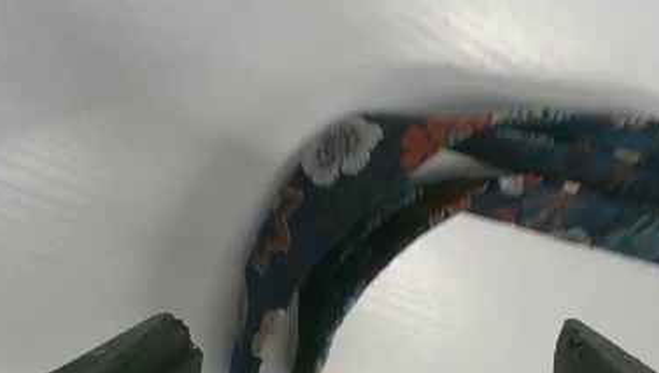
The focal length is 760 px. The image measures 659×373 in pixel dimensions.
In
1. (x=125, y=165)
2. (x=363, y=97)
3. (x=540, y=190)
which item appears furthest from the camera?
(x=540, y=190)

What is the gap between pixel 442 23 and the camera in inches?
9.50

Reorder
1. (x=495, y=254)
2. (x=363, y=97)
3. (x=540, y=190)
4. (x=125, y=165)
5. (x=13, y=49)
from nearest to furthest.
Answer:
(x=13, y=49), (x=125, y=165), (x=363, y=97), (x=540, y=190), (x=495, y=254)

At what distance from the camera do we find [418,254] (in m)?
0.274

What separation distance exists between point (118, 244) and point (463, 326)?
14.1 centimetres

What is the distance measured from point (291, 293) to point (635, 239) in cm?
15.4

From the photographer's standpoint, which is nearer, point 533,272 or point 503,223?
point 503,223

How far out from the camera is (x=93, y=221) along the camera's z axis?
221 mm

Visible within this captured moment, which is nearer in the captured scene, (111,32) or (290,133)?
(111,32)

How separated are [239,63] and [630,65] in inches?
5.93

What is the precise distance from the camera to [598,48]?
271mm

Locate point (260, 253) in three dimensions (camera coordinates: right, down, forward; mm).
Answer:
(-21, 21, 240)

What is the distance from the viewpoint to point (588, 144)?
0.884 feet

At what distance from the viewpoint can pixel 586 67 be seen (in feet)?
0.893

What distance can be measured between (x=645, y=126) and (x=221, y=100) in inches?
6.42

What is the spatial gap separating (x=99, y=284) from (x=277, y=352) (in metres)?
0.062

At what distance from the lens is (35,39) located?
7.74 inches

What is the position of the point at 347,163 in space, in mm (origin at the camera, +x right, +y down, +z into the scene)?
(6, -7, 235)

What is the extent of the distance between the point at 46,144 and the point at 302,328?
0.096 meters

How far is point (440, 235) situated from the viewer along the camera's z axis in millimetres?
275

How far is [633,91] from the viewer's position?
11.26 inches

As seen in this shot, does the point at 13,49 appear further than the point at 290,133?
No

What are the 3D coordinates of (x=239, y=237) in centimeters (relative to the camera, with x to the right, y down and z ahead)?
(-2.8, 1.6, 24.2)
